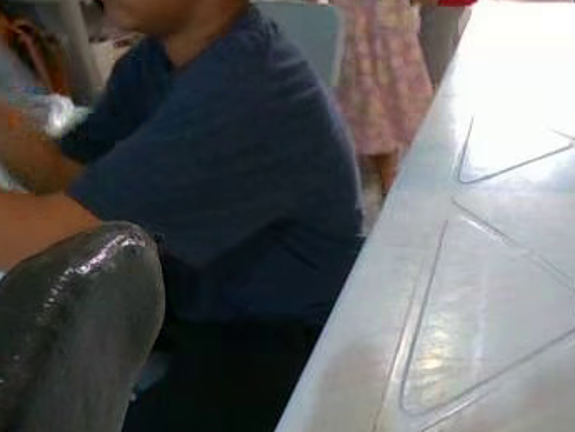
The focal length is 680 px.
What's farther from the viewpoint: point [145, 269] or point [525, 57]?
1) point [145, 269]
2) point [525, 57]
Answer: 2
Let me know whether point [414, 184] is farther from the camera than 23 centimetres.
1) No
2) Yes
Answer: 2
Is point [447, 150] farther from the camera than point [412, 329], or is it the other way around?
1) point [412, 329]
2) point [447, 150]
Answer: 2
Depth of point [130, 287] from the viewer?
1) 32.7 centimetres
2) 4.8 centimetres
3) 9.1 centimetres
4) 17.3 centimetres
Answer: 3
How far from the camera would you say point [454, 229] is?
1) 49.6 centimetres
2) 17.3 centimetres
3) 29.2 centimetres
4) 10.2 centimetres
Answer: 3
